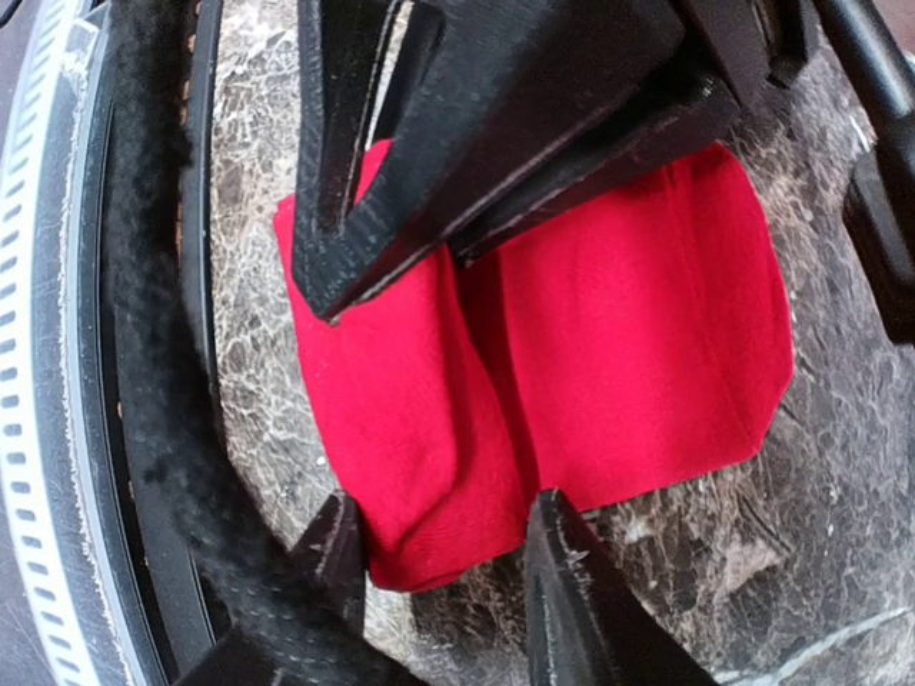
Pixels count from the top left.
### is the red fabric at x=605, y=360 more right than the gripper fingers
Yes.

